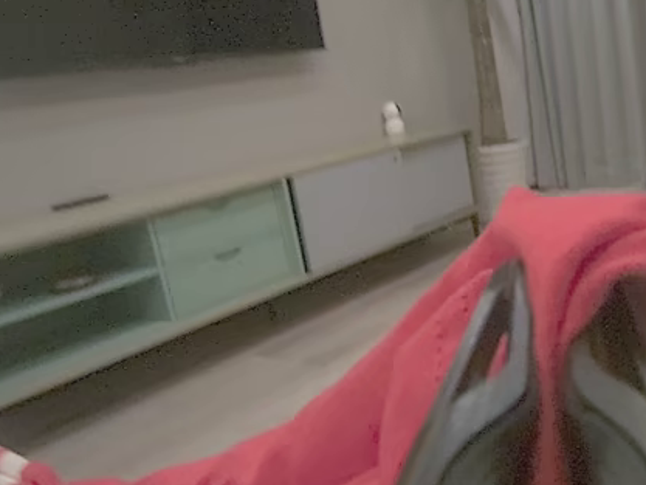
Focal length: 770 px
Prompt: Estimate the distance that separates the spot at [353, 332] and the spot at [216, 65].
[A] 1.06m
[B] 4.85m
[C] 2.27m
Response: [A]

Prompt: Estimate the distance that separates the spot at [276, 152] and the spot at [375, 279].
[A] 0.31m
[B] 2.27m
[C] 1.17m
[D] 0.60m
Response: [D]

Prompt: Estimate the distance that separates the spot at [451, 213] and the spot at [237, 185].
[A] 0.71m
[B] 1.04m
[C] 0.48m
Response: [B]

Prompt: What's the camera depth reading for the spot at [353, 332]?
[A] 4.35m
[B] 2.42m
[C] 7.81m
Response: [B]

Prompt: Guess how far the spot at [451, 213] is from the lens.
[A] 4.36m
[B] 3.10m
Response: [B]

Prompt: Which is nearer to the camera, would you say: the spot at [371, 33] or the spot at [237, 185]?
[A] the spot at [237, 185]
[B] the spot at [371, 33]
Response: [A]

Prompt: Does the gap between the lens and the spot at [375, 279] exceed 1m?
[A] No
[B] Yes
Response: [B]

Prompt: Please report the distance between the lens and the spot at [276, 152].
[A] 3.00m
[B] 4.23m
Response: [A]

